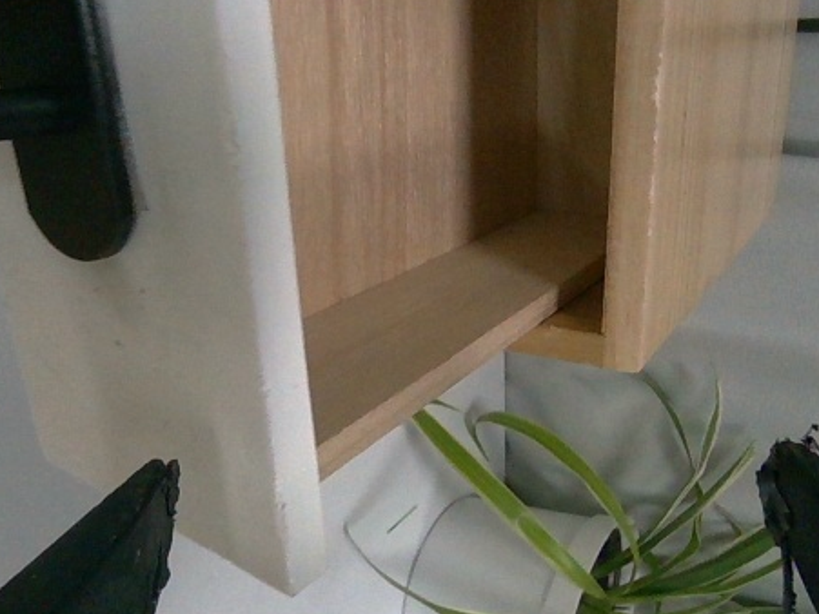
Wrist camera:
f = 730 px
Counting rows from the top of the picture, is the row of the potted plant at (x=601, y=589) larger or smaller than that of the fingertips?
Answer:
larger
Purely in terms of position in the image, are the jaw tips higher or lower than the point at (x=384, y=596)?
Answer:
higher
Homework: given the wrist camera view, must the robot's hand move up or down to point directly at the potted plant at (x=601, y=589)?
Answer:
down
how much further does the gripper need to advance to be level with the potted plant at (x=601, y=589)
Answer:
23.8 centimeters
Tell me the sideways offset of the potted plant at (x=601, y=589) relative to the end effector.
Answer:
13.4 centimeters to the right
